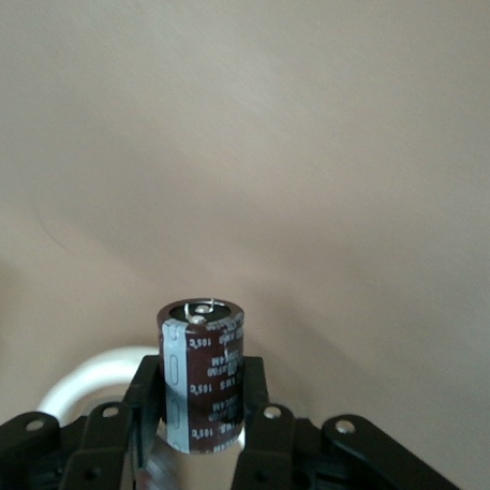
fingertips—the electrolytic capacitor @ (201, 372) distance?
36 mm
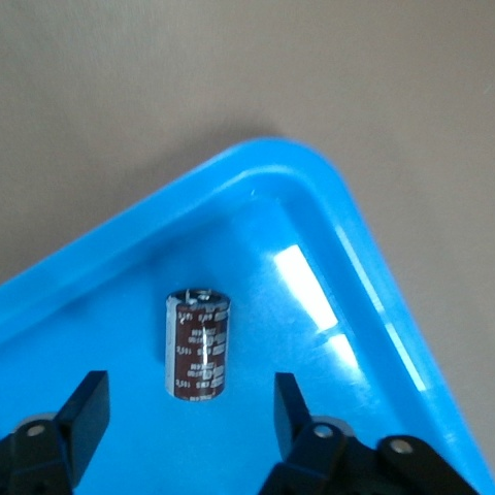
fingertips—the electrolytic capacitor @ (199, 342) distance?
27 mm
